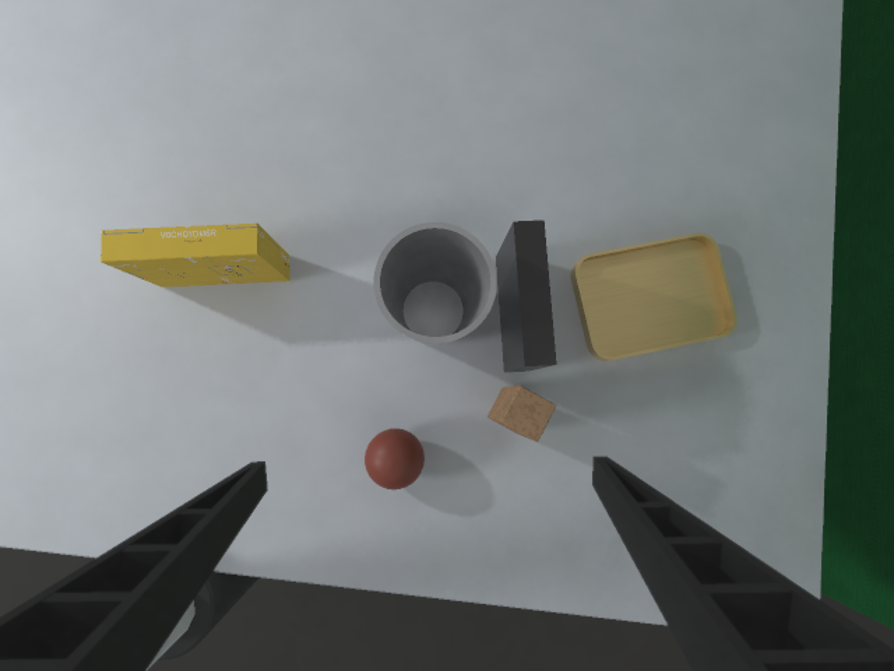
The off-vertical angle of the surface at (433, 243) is 5°.
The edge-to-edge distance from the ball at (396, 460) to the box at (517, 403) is 7 centimetres.
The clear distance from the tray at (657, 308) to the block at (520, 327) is 5 centimetres.
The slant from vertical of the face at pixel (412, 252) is 5°.
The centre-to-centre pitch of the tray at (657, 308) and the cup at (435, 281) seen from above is 23 centimetres.
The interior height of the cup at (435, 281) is 14 centimetres.
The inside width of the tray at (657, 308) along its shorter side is 10 centimetres.
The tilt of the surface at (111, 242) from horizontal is 0°.
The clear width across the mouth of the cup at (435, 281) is 8 centimetres.
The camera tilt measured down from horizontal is 83°.
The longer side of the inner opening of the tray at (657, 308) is 15 centimetres.
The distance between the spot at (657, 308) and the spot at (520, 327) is 20 centimetres.
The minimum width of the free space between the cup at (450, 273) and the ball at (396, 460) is 8 centimetres.
